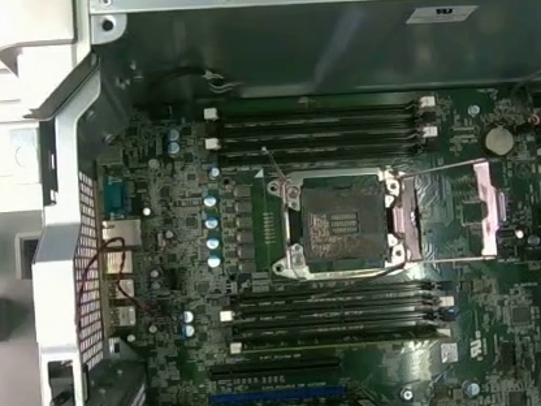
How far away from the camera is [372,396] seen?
13.58 inches

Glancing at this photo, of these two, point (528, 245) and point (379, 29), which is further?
point (528, 245)

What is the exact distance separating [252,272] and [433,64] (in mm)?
177

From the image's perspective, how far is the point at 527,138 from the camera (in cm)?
38.9

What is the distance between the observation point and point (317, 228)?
36.1cm

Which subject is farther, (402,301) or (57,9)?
(402,301)

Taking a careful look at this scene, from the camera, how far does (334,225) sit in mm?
363

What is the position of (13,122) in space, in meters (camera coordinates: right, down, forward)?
(-0.188, -0.059, 0.365)

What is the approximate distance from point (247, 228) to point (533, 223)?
0.673 ft

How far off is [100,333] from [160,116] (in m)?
0.155

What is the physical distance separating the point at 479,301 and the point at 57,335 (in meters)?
0.292

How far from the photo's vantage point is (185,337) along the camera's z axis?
34.5 cm

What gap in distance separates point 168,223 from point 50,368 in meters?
0.169

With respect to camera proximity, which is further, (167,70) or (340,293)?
(340,293)

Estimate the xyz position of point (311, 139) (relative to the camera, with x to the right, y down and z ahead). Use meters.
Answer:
(0.028, -0.044, 0.371)

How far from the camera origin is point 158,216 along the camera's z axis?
353 millimetres

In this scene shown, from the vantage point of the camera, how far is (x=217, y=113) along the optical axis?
1.160 ft

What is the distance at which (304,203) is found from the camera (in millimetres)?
362

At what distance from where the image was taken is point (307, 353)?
0.352 meters

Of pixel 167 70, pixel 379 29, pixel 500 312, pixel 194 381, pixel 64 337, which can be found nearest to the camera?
pixel 64 337

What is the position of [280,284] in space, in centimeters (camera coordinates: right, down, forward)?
(0.6, 5.7, 35.7)

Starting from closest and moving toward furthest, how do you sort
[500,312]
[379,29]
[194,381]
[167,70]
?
[379,29]
[167,70]
[194,381]
[500,312]

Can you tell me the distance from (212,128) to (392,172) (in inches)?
5.09
